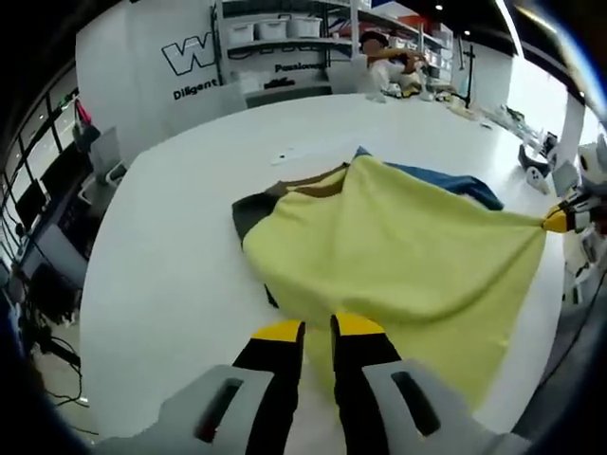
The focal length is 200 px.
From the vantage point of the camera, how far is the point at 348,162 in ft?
1.16

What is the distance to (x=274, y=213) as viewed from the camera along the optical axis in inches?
9.93

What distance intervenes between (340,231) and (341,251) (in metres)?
0.03

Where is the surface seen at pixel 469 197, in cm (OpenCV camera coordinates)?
(28.8, -5.4, 27.4)

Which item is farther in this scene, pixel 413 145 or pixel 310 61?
pixel 310 61

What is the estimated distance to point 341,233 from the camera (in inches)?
8.08

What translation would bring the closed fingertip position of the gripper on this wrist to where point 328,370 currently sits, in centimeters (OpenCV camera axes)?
(1.9, 6.5, 0.8)

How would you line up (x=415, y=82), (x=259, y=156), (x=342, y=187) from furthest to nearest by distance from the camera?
(x=415, y=82), (x=259, y=156), (x=342, y=187)

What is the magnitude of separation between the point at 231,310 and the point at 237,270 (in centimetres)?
4.7

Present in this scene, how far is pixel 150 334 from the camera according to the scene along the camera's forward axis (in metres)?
0.15

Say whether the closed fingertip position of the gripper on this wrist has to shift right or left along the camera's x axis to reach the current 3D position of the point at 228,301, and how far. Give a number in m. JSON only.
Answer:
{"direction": "left", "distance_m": 0.078}

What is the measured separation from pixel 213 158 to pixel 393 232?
0.41 metres

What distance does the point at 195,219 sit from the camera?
271 mm

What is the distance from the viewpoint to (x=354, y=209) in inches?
9.19

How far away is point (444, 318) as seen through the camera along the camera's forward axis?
14.4 cm

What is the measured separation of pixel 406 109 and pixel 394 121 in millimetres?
296

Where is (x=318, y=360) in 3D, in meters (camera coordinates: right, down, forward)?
(0.008, 0.110, 0.140)

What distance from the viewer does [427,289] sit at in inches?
5.84

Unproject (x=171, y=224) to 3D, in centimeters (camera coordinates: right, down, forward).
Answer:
(-21.9, -0.5, 26.8)

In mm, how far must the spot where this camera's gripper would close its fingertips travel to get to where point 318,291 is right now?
26

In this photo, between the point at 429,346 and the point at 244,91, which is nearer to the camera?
the point at 429,346

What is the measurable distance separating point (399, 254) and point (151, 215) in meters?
0.40

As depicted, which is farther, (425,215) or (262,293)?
(425,215)

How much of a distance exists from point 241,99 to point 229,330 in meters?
1.07

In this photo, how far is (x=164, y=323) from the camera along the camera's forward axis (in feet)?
0.52

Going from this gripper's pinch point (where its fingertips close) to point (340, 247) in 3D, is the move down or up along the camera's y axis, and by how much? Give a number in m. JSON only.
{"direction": "up", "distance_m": 0.031}

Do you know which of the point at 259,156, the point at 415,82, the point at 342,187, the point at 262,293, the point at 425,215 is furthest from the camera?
the point at 415,82
